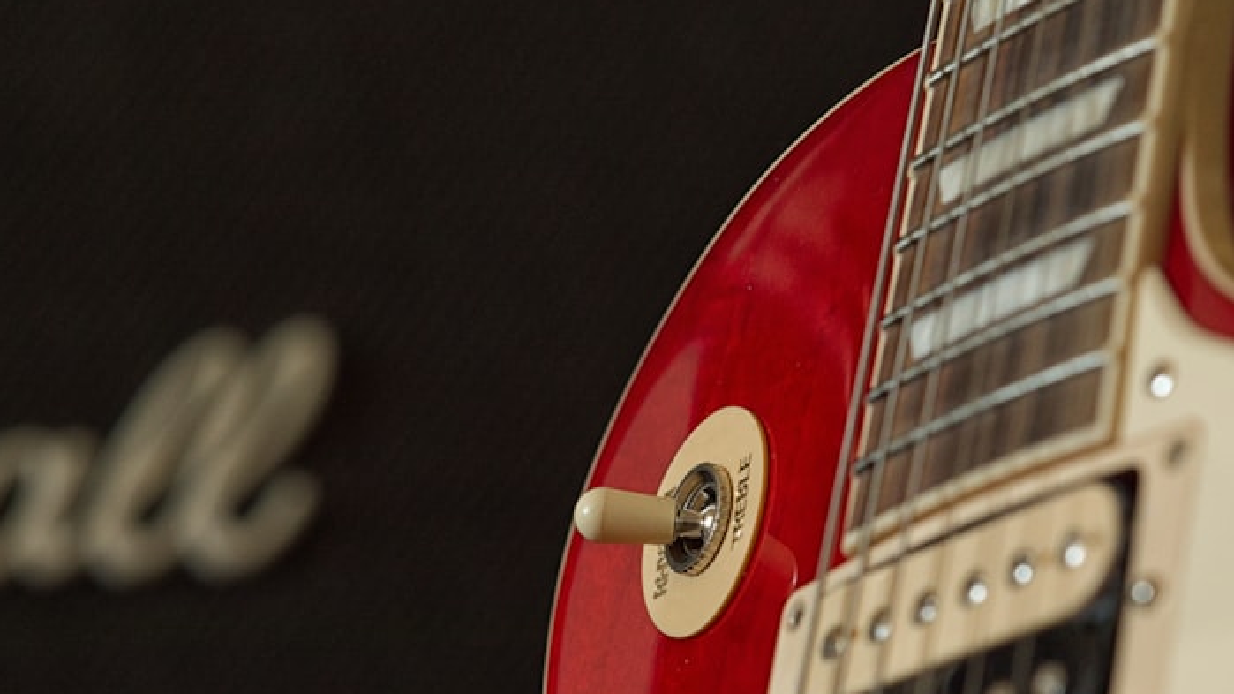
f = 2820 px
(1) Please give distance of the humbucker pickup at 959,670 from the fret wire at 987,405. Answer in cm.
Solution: About 4.5 cm.
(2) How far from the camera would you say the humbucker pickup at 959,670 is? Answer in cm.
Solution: About 43.2 cm.
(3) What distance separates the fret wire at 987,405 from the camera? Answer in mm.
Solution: About 448 mm.
